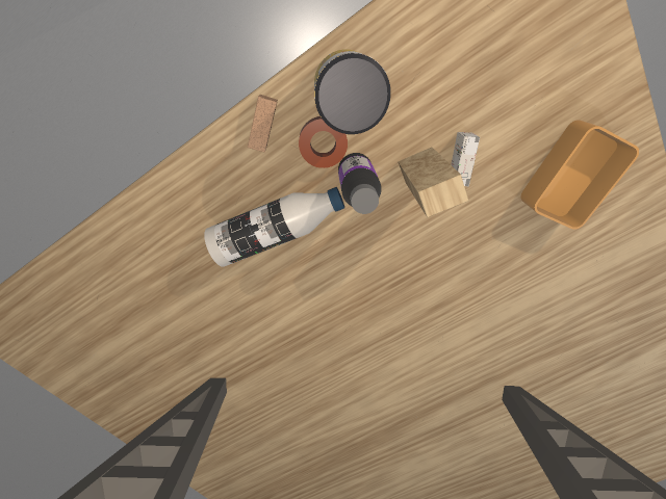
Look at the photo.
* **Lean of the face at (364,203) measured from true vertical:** 90°
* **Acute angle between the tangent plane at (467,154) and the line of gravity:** 89°
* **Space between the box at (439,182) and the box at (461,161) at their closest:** 15 millimeters
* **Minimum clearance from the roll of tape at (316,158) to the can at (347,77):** 6 millimeters
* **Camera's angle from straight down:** 28°
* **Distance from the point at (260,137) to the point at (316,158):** 73 millimeters
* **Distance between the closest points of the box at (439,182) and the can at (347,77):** 82 millimeters
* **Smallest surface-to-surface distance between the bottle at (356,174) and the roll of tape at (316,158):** 4 millimeters
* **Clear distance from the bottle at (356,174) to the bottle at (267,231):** 7 millimeters
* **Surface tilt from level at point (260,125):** 0°
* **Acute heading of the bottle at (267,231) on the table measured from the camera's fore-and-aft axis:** 72°
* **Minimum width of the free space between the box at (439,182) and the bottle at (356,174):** 34 millimeters
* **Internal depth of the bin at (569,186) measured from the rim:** 37 millimeters
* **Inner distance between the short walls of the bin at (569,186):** 116 millimeters
